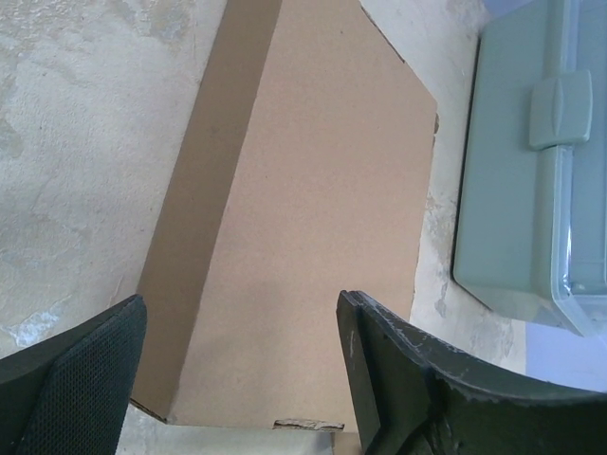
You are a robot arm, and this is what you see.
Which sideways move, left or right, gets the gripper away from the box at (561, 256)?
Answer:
Left.
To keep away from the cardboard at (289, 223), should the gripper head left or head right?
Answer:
Left.
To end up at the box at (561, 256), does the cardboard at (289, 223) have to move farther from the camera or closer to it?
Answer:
Farther.
